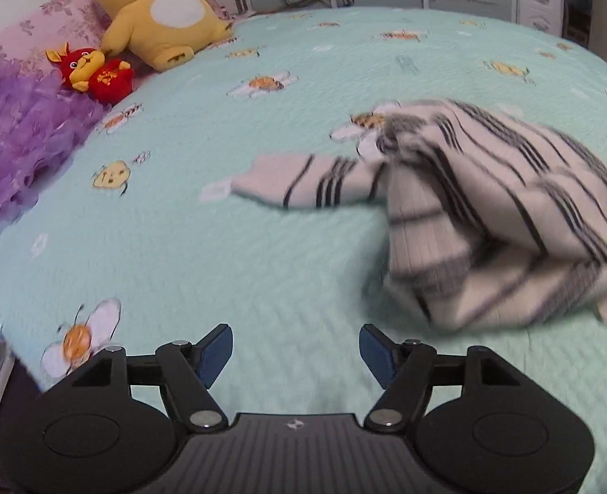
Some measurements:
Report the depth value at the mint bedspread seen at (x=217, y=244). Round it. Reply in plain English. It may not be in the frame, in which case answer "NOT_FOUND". I'd estimate 31 cm.
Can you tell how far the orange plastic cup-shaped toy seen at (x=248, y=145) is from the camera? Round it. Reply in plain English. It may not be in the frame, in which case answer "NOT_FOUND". NOT_FOUND
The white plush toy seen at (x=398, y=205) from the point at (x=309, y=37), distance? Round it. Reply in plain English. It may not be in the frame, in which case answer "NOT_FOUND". NOT_FOUND
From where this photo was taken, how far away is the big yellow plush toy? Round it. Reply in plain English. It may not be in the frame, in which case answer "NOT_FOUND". Looks like 75 cm.
